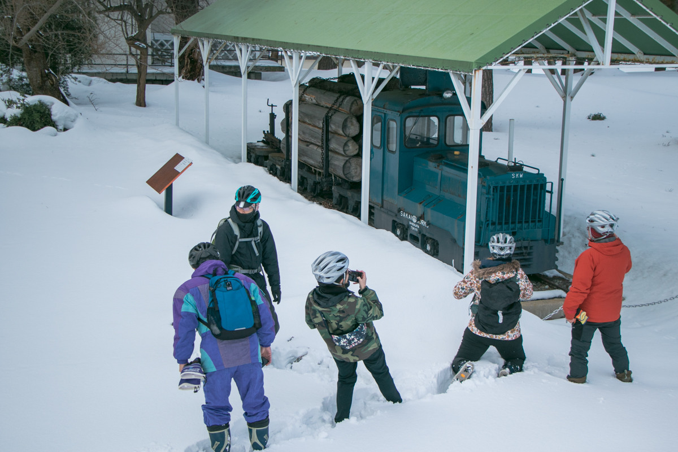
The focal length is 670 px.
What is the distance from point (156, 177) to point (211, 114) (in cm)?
1484

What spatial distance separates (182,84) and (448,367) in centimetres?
2622

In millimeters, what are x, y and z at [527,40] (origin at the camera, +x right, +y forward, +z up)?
(2095, 7496, 2058)

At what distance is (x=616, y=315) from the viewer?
5730 millimetres

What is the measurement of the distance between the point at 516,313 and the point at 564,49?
6750mm

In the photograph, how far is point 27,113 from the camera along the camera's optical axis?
1681 centimetres

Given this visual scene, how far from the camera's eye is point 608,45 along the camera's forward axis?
786 cm

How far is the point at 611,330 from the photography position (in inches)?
228

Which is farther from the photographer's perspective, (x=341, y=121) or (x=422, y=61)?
(x=341, y=121)

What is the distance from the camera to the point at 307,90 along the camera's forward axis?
49.9 ft

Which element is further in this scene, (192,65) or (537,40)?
(192,65)

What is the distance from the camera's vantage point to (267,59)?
39.5 meters

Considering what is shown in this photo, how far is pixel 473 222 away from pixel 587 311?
278cm

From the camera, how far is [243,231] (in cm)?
593

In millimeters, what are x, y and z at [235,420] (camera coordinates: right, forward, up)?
(-791, 5168, -1492)

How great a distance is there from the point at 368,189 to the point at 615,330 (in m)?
6.26

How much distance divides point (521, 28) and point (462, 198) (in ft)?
9.88

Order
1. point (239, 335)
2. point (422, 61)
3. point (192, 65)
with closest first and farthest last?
1. point (239, 335)
2. point (422, 61)
3. point (192, 65)

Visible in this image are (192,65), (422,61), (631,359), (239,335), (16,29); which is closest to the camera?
(239,335)

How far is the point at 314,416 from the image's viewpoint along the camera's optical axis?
532 centimetres

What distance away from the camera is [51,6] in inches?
745

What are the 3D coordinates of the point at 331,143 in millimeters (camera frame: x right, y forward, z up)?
(-139, 13289, 1621)

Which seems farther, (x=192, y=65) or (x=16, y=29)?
(x=192, y=65)
